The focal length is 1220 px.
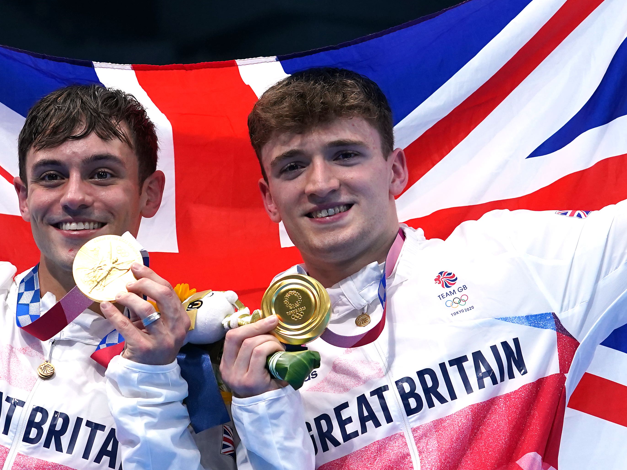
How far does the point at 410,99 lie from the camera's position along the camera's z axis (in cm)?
336

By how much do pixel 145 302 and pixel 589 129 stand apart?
140 cm

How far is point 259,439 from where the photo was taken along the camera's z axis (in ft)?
7.53

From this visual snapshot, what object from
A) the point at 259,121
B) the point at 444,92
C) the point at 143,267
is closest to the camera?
the point at 143,267

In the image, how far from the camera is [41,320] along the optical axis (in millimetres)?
2572

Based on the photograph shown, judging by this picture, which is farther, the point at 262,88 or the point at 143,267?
the point at 262,88

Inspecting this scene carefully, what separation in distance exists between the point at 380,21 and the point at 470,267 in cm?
1008

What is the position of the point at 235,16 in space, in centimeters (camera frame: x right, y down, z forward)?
(-79, -222, 1244)

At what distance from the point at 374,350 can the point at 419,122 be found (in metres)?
1.00

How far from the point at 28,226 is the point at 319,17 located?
910cm

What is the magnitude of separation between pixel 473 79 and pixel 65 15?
11294 mm

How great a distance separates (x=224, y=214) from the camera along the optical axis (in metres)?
3.42

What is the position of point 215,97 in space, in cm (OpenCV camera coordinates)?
(-28, -39, 348)

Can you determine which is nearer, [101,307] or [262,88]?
[101,307]

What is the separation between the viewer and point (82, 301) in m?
2.56

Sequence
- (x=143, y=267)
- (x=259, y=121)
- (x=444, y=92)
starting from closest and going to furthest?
(x=143, y=267)
(x=259, y=121)
(x=444, y=92)

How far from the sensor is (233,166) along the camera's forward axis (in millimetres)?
3431

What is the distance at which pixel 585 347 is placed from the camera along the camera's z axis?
101 inches

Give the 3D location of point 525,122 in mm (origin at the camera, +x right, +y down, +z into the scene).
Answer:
(548, -292, 3231)

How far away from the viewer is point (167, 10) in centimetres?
1321

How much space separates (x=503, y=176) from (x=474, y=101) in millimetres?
241

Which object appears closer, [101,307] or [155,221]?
[101,307]

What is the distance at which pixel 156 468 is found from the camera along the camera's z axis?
2288 mm
